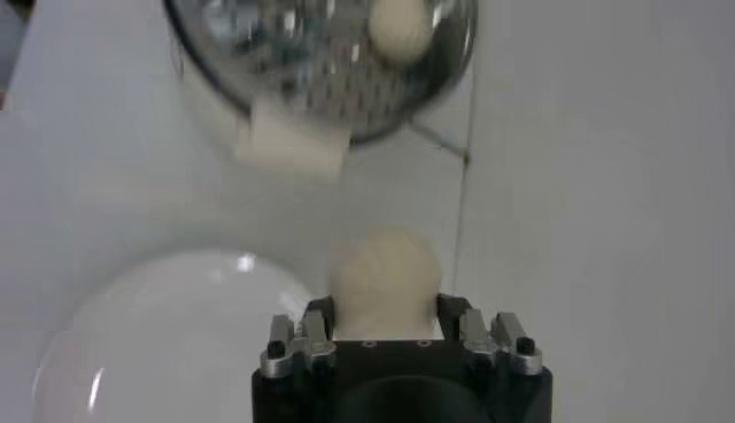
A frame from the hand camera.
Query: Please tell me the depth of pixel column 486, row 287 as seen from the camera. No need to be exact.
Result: approx. 564 mm
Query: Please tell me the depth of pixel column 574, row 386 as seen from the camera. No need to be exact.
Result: approx. 417 mm
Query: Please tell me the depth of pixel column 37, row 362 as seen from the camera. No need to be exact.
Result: approx. 379 mm
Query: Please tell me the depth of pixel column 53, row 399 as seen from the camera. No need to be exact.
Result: approx. 370 mm
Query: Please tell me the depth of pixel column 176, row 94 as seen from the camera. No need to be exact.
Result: approx. 458 mm
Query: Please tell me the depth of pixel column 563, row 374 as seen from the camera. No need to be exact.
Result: approx. 431 mm
